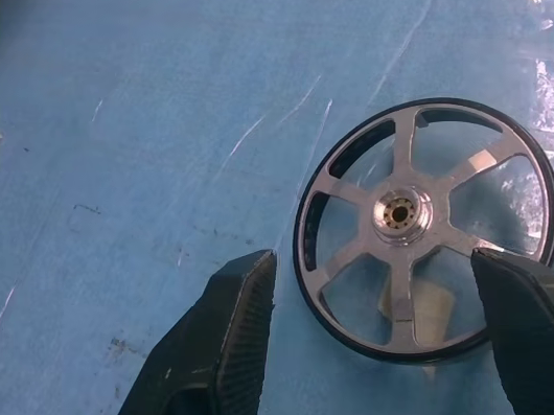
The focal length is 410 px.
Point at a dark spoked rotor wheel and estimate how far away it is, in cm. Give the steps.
Location: (405, 225)
Opposite edges: (329, 333), (517, 123)
Size in pixels = √((517 − 329)² + (333 − 123)²) = 282 px
Physical size ≈ 8.8 cm
Distance from the camera = focal length × physical size / size in pixels = 410 × 8.8 / 282 = 12.8 cm
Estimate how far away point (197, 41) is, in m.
0.209
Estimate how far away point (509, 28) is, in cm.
16.2
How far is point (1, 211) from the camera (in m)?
0.214
